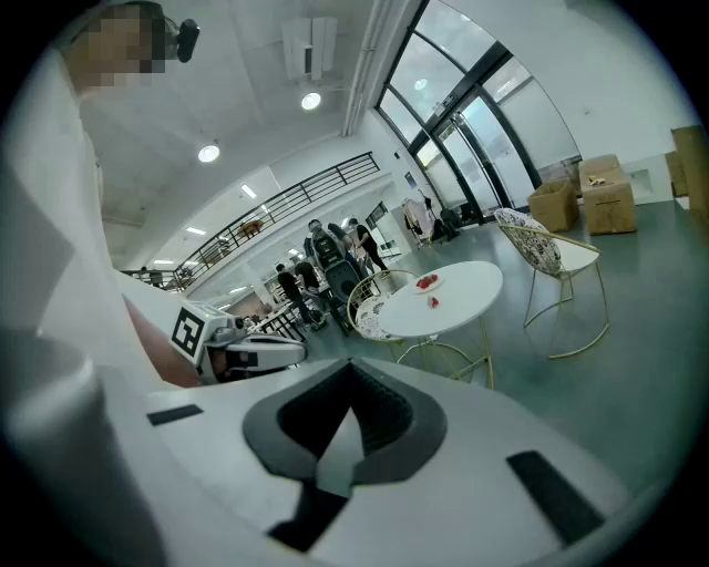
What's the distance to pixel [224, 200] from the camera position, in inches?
167.1 in
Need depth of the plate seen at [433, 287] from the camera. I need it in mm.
632 mm
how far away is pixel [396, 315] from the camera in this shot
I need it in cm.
62.2 cm
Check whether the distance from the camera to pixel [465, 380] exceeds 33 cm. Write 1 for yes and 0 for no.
1
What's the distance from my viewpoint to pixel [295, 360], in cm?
19.9 cm
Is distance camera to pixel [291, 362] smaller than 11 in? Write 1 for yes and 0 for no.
1
